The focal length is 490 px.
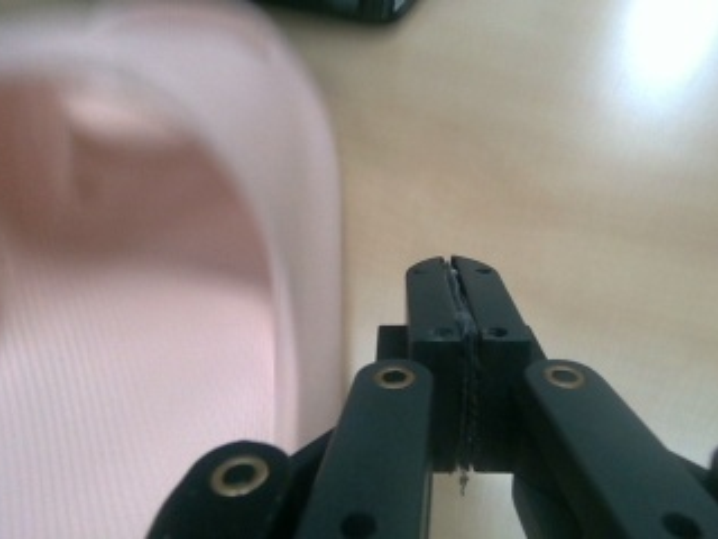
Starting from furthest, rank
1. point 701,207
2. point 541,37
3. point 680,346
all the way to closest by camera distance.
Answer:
point 541,37
point 701,207
point 680,346

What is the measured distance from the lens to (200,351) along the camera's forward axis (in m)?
0.16

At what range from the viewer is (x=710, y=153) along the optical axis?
0.17 meters

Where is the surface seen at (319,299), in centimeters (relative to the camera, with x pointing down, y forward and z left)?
(1.0, 16.1, 1.2)

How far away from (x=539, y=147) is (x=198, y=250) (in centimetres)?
13.5

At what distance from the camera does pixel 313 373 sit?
147mm

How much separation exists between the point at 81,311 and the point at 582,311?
0.16 meters

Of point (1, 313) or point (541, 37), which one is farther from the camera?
point (541, 37)

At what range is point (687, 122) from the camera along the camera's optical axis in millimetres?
185

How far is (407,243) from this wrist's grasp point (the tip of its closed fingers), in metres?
0.06

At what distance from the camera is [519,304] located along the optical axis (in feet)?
0.49

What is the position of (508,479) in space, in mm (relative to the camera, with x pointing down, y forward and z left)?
(55, 123, -39)

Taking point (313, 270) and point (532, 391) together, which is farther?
point (313, 270)

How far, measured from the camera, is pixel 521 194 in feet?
0.57

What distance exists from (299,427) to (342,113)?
0.439 feet

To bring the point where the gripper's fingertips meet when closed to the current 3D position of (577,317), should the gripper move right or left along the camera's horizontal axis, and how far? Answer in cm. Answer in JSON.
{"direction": "right", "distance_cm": 4.8}

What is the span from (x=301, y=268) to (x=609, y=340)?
0.10 meters

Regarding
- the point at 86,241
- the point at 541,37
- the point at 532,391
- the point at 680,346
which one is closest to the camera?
the point at 532,391

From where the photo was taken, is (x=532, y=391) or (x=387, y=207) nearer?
(x=532, y=391)

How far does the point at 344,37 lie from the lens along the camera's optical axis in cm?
24.5

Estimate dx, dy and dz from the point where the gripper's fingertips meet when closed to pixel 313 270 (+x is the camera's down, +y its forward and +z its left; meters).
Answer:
(-0.008, 0.055, 0.035)

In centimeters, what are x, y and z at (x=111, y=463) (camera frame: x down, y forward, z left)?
(5.4, 14.1, 6.8)

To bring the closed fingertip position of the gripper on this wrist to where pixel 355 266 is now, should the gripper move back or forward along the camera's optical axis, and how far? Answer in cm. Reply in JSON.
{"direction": "forward", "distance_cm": 5.6}

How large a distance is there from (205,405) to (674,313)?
145 millimetres

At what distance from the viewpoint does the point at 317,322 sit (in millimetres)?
156

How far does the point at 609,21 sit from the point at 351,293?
19.3 centimetres

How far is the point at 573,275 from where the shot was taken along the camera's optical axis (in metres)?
0.15
